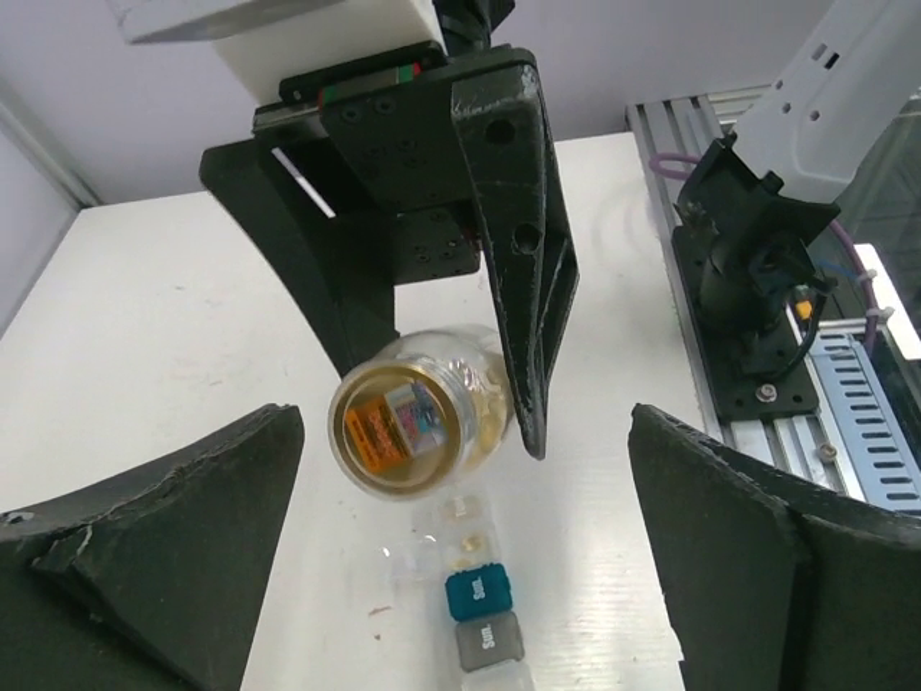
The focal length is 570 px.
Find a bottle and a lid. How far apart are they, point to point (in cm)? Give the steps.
Bottle: at (420, 413), depth ≈ 15.0 cm
Lid: at (395, 423), depth ≈ 15.1 cm
Offset across the image ≈ 0.8 cm
Depth offset = 15.1 - 15.0 = 0.1 cm
Total distance = sqrt(offset across the image^2 + depth offset^2) = sqrt(0.8^2 + 0.1^2) = 0.8 cm
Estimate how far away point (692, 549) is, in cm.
10.7
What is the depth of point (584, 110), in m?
0.657
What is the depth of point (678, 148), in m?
0.595
